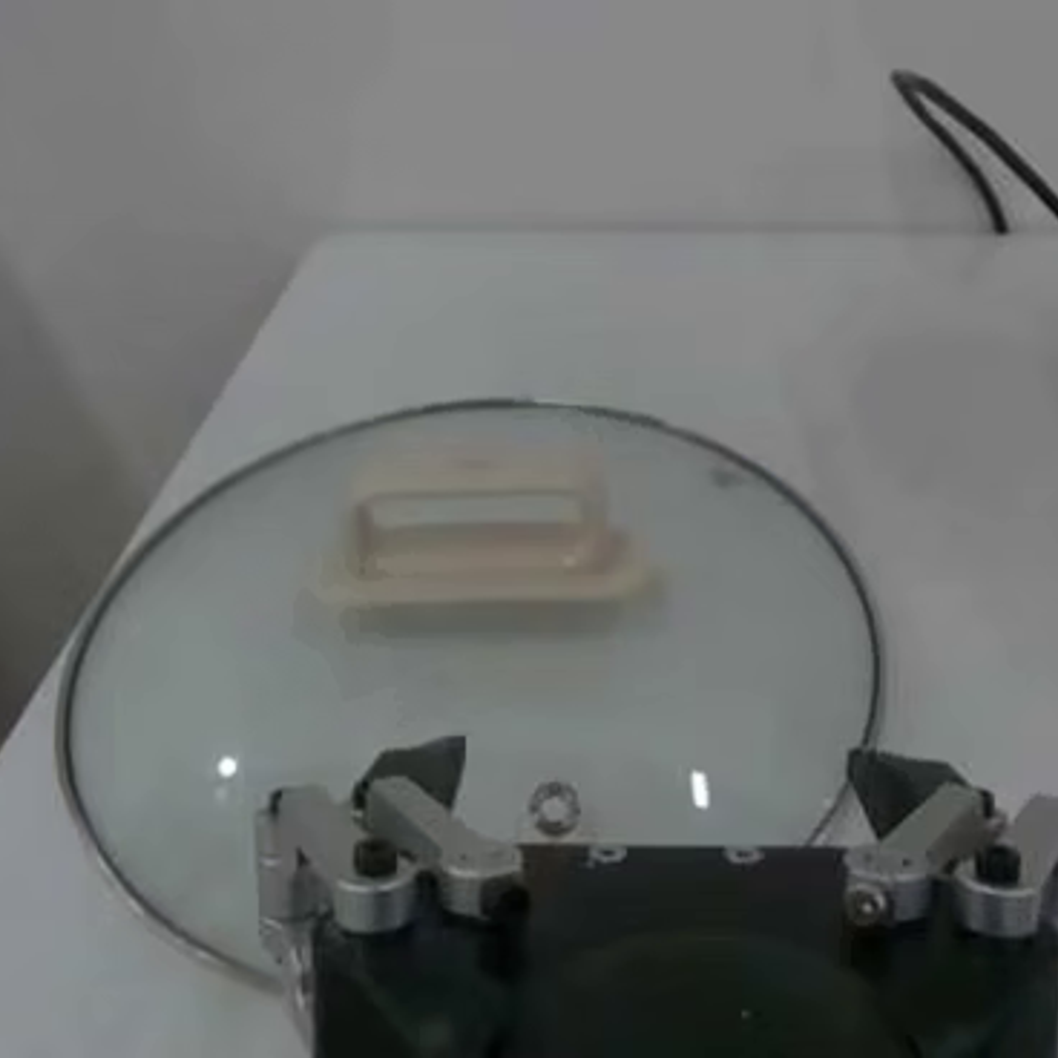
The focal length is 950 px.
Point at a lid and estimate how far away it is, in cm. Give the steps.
Position in the image: (518, 573)
Opposite edges: (62, 765), (853, 563)
Size in pixels = √((853 − 62)² + (765 − 563)²) = 816 px
Real size ≈ 28.2 cm
Distance from the camera = focal length × real size ÷ size in pixels = 950 × 28.2 ÷ 816 = 32.8 cm
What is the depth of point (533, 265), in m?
0.585
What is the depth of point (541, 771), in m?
0.293
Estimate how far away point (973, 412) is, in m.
0.461
